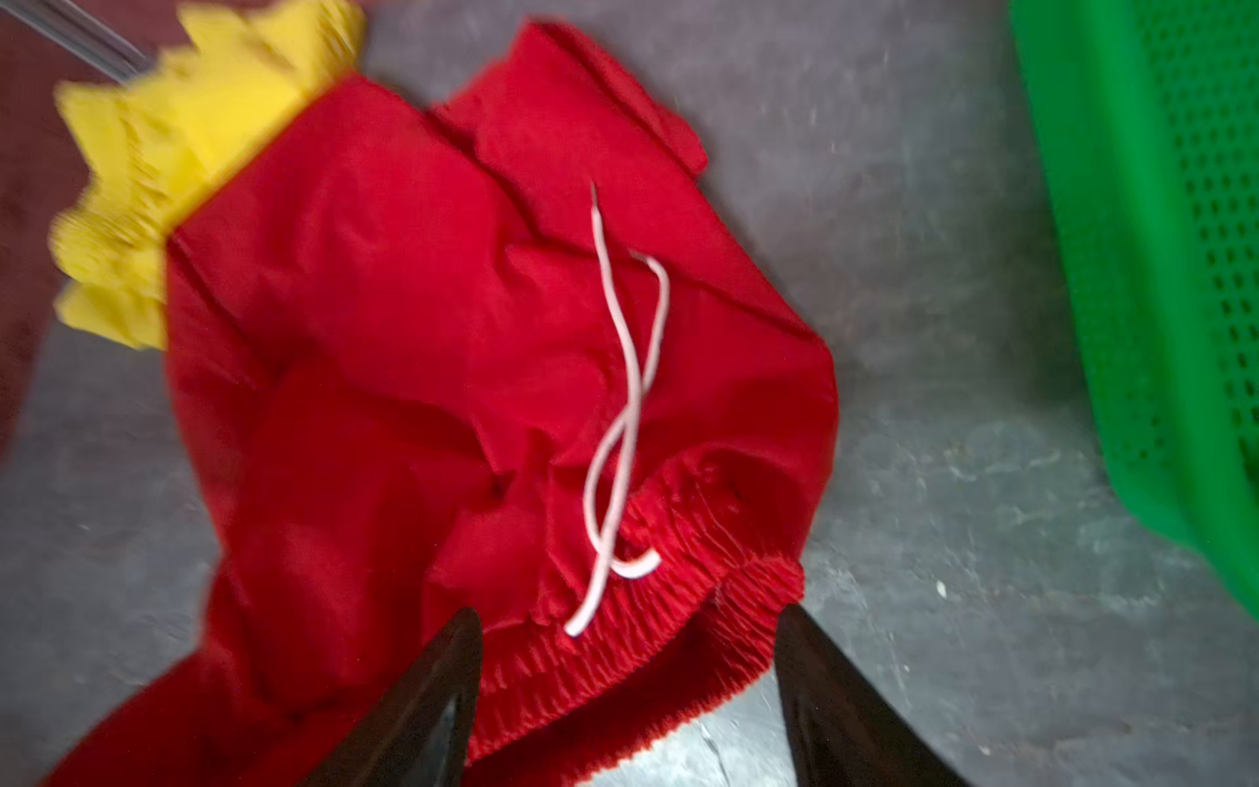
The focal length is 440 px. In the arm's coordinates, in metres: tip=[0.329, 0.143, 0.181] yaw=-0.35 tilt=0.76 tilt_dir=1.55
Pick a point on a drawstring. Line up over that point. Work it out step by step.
Drawstring: at (623, 430)
Where the gripper would land: (682, 574)
Gap right in the image ≈ -0.033 m
Gap up in the image ≈ 0.059 m
Image right, in the arm's axes = (cos(yaw), sin(yaw)) = (cos(-0.35), sin(-0.35)) = (0.939, -0.343)
Image up, in the arm's axes = (-sin(yaw), cos(yaw)) = (0.343, 0.939)
Move = gap right × image right + gap up × image up = -0.033 × (0.939, -0.343) + 0.059 × (0.343, 0.939) = (-0.011, 0.067) m
Goal = tip + move = (0.329, 0.143) + (-0.011, 0.067) = (0.318, 0.210) m
Length of the move = √((-0.011)² + 0.067²) = 0.068 m
Lined up before the move (within 0.02 m)? 0.068 ≥ 0.02, so no
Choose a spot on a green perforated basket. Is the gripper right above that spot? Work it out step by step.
Green perforated basket: at (1138, 72)
Where the gripper would land: (682, 574)
Gap right in the image ≈ 0.166 m
Gap up in the image ≈ 0.158 m
Image right, in the arm's axes = (cos(yaw), sin(yaw)) = (cos(-0.35), sin(-0.35)) = (0.939, -0.343)
Image up, in the arm's axes = (-sin(yaw), cos(yaw)) = (0.343, 0.939)
Move = gap right × image right + gap up × image up = 0.166 × (0.939, -0.343) + 0.158 × (0.343, 0.939) = (0.210, 0.091) m
Goal = tip + move = (0.329, 0.143) + (0.210, 0.091) = (0.539, 0.234) m
Length of the move = √(0.210² + 0.091²) = 0.229 m
Lined up (within 0.02 m)? 0.229 ≥ 0.02, so no
